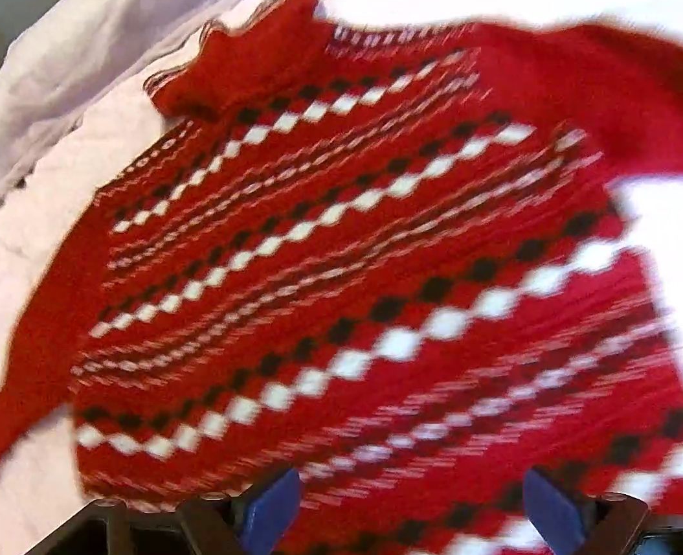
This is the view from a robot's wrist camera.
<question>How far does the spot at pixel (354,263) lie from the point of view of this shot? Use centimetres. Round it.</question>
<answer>27</answer>
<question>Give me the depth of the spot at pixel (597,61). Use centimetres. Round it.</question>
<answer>27</answer>
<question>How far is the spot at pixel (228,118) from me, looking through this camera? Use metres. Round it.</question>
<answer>0.38</answer>
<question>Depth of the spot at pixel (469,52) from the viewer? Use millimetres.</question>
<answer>311</answer>
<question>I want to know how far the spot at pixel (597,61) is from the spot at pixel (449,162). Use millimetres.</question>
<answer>129</answer>
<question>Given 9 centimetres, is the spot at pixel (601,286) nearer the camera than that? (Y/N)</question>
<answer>N.</answer>
